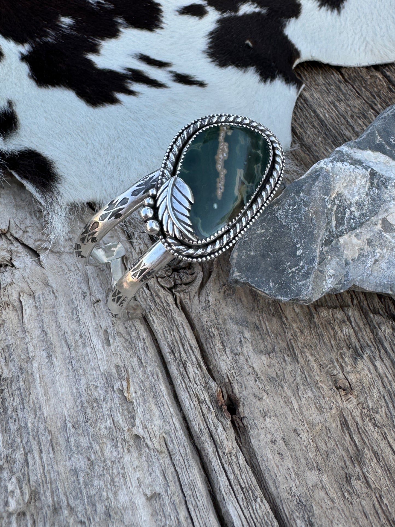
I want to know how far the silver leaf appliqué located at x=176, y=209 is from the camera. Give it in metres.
About 0.185 metres from the camera.
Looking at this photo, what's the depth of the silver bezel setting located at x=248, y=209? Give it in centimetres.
Maybe 19.2 centimetres.
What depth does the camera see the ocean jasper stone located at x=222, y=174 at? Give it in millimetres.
About 189 millimetres from the camera.
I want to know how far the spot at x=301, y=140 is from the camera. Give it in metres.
0.237 metres.
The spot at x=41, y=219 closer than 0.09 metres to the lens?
No.
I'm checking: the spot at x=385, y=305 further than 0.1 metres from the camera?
Yes.
